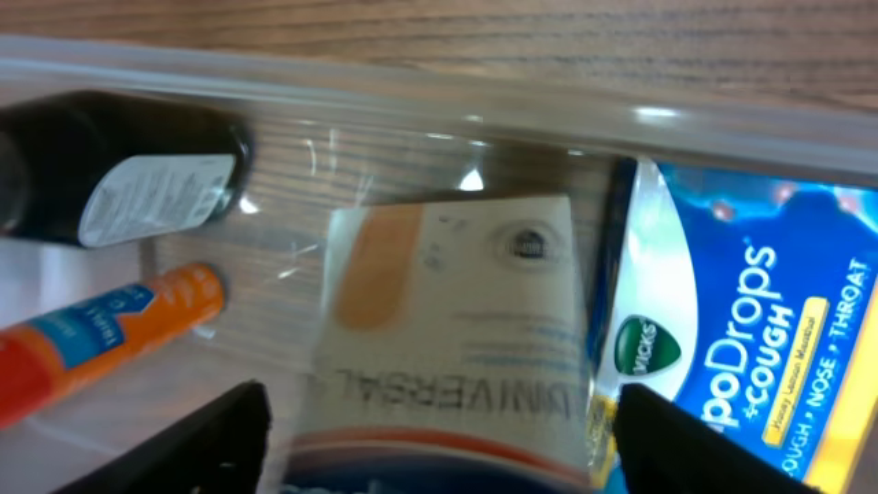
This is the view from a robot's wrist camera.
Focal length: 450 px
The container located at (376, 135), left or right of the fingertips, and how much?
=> 2.4 centimeters to the left
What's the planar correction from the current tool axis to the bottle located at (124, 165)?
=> 9.5 centimeters to the left, 3.8 centimeters up
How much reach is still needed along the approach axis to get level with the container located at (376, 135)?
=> 10.7 centimeters
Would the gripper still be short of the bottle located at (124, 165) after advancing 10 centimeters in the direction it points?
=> no
